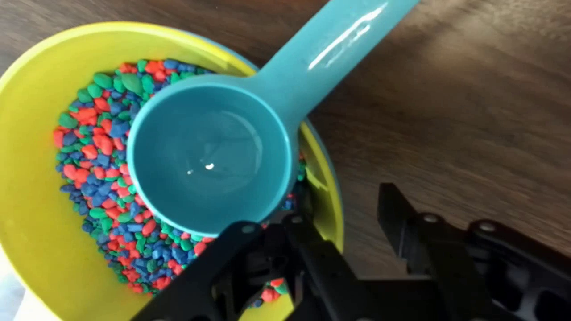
pixel x=337, y=40 vs the teal scoop at x=210, y=152, which is further away
Format: JSON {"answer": "teal scoop at x=210, y=152"}
I need to know which of pixel x=42, y=84 and pixel x=494, y=80 is farther from the camera. Format: JSON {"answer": "pixel x=494, y=80"}
What is the depth value of pixel x=411, y=96? Measure in inches. Format: JSON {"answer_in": 7.2}
Judging from the image, how far is pixel x=336, y=203 from the teal scoop at x=210, y=152? Measure in inches. Format: JSON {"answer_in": 2.6}
How far apart, point to point, are pixel x=411, y=96 and pixel x=494, y=80? Measure in inches. Format: JSON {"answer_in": 1.6}
What's the z-distance of pixel x=53, y=106 from the camera? Measure in inches. Format: JSON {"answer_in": 6.4}
Please tell me the depth of pixel x=336, y=203 as seen from the camera. Measure in inches. Format: JSON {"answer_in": 5.4}
distance from pixel x=53, y=106 to pixel x=42, y=84? Measure in inches. Format: JSON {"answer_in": 0.7}
